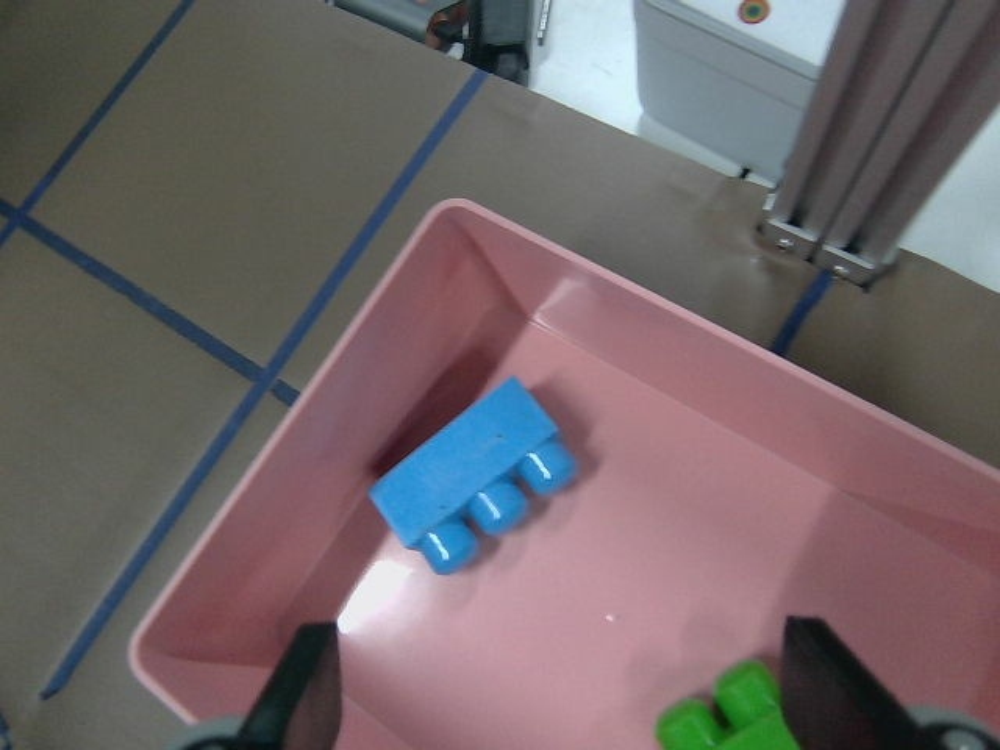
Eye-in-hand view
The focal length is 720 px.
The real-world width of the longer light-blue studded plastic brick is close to 59 mm.
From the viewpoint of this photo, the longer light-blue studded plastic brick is 356 mm away.
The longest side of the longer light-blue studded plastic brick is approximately 94 mm.
